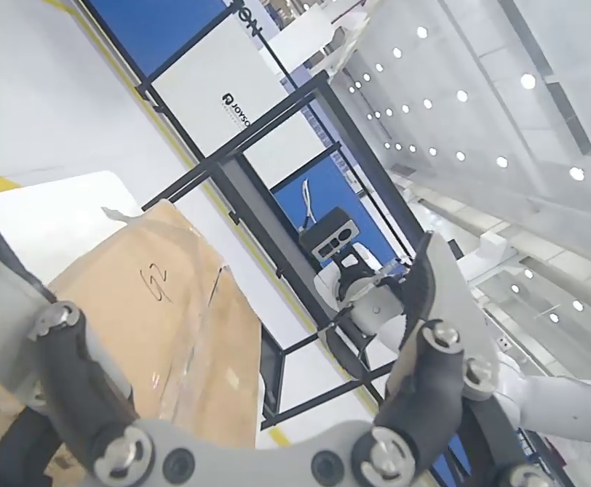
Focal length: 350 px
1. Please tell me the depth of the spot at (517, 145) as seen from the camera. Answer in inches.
approximately 199.0 in
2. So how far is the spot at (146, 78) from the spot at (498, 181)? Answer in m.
approximately 5.507 m
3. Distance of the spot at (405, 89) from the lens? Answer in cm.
approximately 573.5 cm
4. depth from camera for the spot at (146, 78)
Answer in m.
approximately 2.817 m
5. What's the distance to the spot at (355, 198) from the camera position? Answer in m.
approximately 3.154 m
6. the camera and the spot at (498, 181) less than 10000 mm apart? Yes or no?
yes
